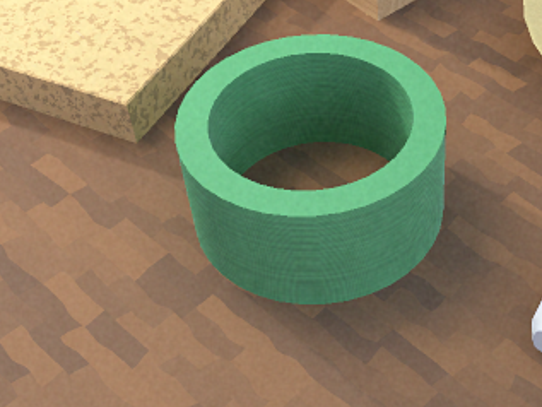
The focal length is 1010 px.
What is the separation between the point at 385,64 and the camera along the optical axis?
1.278 feet

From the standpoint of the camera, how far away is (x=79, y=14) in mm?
473

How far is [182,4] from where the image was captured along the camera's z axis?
1.549 ft

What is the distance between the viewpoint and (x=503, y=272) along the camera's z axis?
373 mm

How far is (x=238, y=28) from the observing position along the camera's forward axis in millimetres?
491

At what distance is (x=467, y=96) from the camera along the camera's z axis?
1.458 feet
